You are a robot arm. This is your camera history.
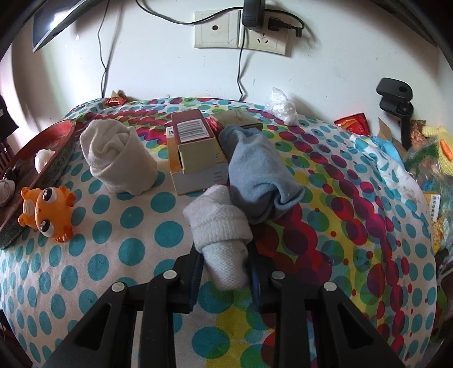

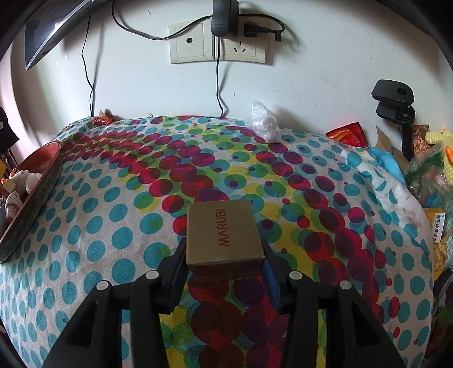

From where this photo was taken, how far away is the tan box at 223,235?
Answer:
~10.1 cm
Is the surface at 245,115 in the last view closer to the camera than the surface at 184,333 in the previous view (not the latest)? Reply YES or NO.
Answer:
NO
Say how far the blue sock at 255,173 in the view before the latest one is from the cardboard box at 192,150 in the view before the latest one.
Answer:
~4.8 cm
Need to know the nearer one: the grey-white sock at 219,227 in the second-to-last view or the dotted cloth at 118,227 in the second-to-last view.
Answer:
The grey-white sock
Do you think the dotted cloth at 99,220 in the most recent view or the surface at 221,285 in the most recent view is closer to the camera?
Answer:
The surface at 221,285 in the most recent view
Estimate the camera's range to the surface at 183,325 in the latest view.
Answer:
~9.5 cm
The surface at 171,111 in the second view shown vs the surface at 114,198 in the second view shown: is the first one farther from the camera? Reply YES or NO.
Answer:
YES
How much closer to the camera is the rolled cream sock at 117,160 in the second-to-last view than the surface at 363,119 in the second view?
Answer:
10.5 cm
